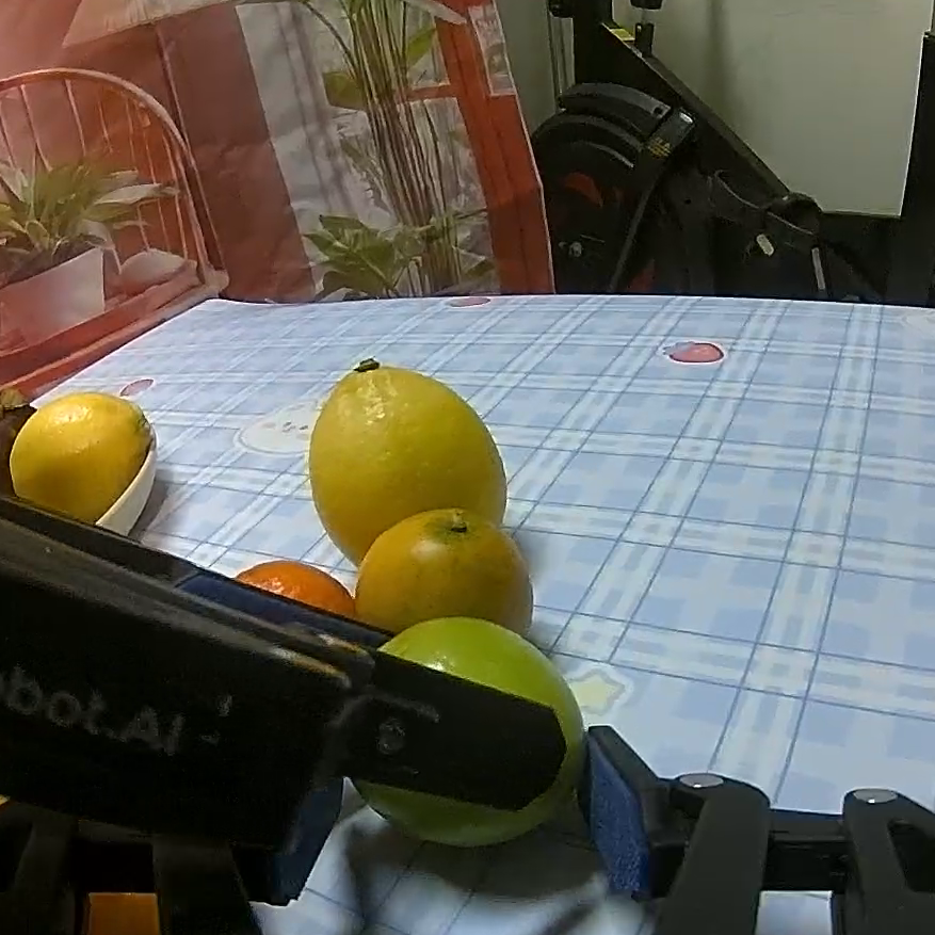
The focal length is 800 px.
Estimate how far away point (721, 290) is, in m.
1.111
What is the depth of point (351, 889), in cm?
16.1
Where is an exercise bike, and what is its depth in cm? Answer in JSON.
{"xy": [659, 197], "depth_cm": 105.6}
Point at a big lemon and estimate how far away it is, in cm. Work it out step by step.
Pixel: (398, 442)
Edges: (309, 475), (487, 428)
Size in the image = sqrt((487 - 309)**2 + (475 - 428)**2) = 184 px
Actual size ~ 5.2 cm
Depth = focal length * actual size / size in the image = 800 * 5.2 / 184 = 22.6 cm
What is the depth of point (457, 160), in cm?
105.4
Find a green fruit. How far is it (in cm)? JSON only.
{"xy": [474, 649], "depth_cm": 15.0}
